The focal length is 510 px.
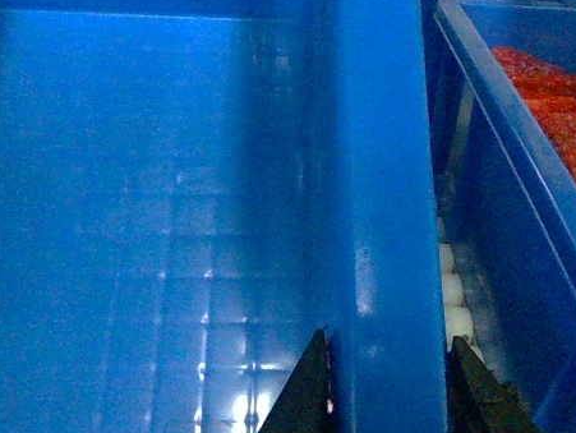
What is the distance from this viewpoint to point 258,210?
25.9 centimetres

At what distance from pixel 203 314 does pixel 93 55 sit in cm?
15.1

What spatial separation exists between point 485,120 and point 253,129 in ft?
0.43

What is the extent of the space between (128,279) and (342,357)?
0.18m

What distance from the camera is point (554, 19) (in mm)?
446

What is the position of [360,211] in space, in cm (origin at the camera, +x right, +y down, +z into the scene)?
(1.2, -0.1, 8.4)

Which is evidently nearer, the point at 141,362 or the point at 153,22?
the point at 141,362

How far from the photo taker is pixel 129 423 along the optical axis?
22.0cm

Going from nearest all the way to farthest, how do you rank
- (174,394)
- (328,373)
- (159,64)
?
(328,373), (174,394), (159,64)

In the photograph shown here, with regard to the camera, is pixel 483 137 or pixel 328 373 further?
pixel 483 137

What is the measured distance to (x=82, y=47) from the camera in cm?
28.0

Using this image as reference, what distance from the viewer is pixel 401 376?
7.5 cm

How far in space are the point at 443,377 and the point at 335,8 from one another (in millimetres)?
70

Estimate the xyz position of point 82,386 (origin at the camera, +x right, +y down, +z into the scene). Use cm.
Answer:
(-8.8, 7.4, 22.7)

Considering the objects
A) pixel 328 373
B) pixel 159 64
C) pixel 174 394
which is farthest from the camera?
pixel 159 64

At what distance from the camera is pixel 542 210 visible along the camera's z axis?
22.9 cm

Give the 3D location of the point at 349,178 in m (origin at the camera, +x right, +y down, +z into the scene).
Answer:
(0.010, -0.006, 0.086)

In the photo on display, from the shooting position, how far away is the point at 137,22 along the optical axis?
0.937 feet

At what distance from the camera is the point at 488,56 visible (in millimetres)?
346

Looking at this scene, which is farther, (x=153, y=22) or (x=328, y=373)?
(x=153, y=22)

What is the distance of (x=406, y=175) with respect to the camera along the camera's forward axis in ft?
0.28

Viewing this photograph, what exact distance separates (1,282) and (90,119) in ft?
0.29

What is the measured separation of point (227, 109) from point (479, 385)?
0.734 feet
